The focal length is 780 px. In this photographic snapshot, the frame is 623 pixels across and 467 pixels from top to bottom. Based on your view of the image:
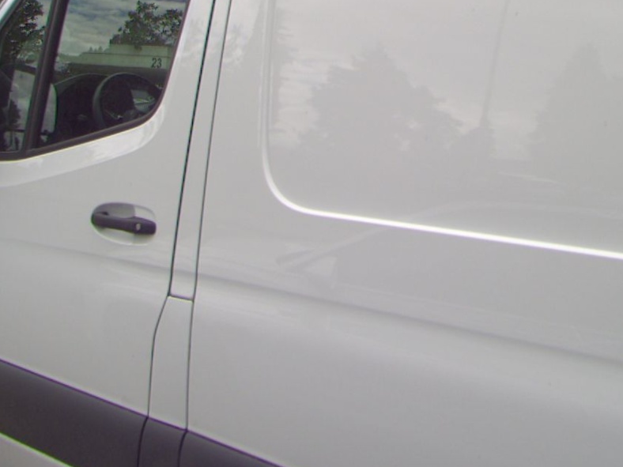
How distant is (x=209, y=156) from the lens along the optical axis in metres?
1.89

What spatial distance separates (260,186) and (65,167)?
687 mm

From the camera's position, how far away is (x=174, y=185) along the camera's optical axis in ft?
6.49

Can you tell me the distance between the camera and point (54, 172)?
2.25 meters

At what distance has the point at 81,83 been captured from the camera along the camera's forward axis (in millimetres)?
2351

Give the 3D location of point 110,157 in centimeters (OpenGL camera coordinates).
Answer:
(-54, 20, -213)

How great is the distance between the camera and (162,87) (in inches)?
81.8

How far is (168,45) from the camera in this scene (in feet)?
6.49

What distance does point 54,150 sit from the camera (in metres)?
2.29

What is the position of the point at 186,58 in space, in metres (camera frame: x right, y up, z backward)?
(-0.31, 0.42, -1.95)

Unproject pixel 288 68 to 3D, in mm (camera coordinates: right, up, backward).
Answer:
(-52, 350, -1697)

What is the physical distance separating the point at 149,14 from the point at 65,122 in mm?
421

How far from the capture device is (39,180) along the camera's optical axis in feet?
7.51

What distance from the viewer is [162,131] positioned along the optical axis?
2.00m
